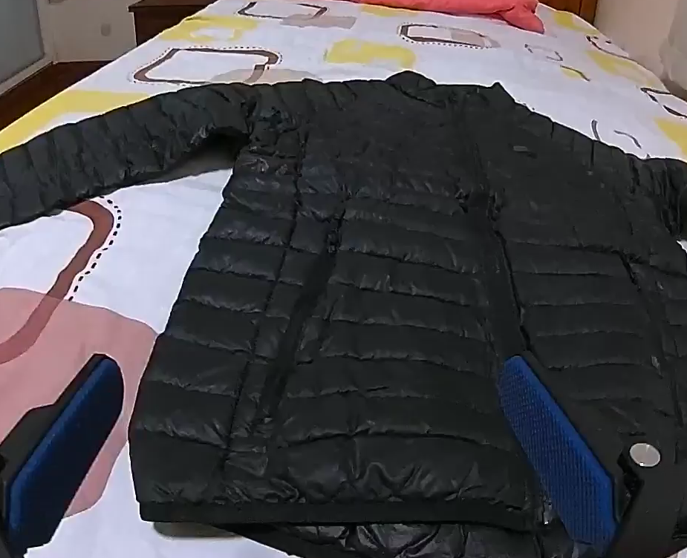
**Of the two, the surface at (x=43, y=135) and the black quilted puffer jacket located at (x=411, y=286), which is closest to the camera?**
The black quilted puffer jacket located at (x=411, y=286).

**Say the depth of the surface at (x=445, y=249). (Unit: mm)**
Roughly 395 millimeters.

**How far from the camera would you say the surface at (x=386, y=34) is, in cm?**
Roughly 98.0 centimeters.

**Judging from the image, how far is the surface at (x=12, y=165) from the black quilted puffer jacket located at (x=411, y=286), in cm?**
Roughly 46.8 centimeters.

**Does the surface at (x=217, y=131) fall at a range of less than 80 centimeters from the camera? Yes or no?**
Yes.

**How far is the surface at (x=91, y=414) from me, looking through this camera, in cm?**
Roughly 8.9 centimeters.

